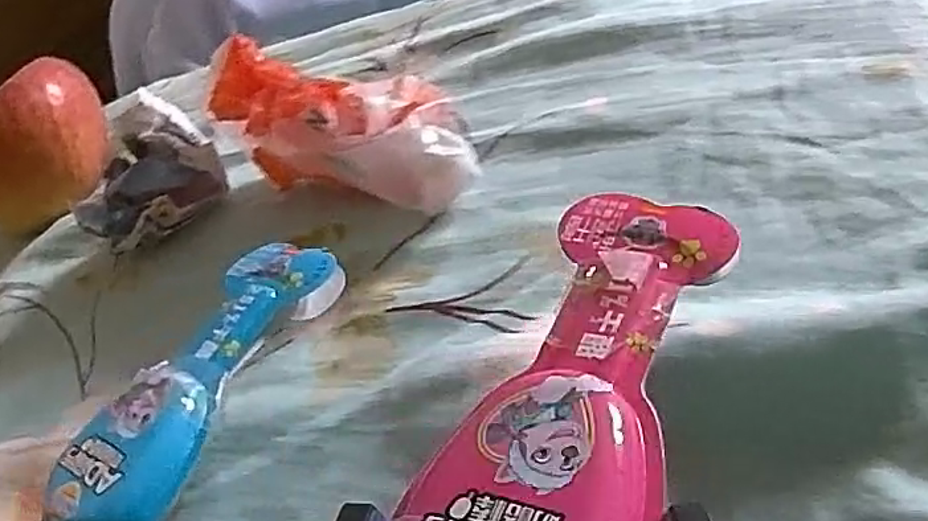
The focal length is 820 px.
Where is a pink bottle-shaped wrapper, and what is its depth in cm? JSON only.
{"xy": [551, 476], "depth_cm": 12.0}
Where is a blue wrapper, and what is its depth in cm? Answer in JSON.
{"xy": [168, 429], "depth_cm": 17.0}
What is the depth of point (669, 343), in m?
0.17
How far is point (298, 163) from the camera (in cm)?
27.3
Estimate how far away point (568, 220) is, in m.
0.16
